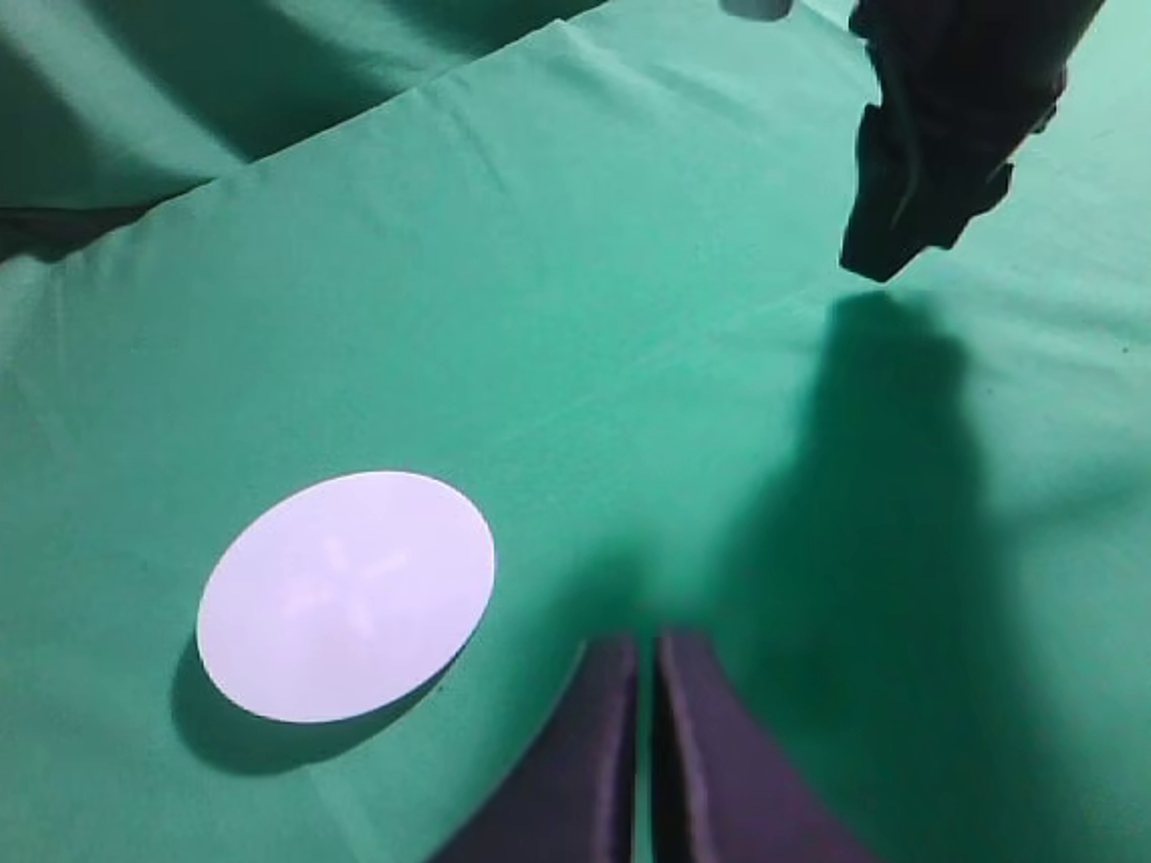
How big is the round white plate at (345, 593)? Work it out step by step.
Real size ≈ 11.8 cm
Edges: (204, 668), (487, 526)
Apparent size = √((487 − 204)² + (668 − 526)²) = 317 px
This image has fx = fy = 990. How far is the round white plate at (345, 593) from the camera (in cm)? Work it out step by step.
Distance from the camera = focal length × real size / apparent size = 990 × 11.8 / 317 = 36.9 cm
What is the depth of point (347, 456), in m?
0.46
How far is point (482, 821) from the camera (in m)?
0.08
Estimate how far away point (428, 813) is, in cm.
33.1
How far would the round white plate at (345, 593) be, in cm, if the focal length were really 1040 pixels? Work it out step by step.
Distance from the camera = focal length × real size / apparent size = 1040 × 11.8 / 317 = 38.7 cm
